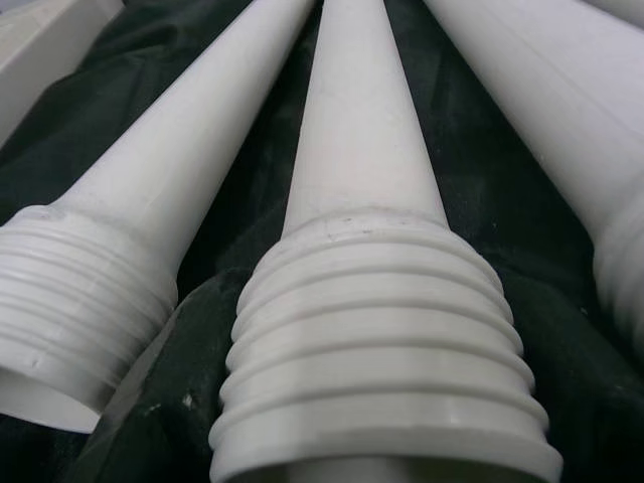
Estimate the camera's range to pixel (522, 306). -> 6.8 cm
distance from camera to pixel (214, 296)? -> 7.1 cm
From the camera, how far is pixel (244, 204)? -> 13.0 cm
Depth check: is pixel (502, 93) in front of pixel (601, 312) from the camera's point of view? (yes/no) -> no
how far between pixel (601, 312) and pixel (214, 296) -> 7.4 cm
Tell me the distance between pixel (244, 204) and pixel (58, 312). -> 6.9 cm
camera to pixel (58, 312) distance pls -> 6.7 cm
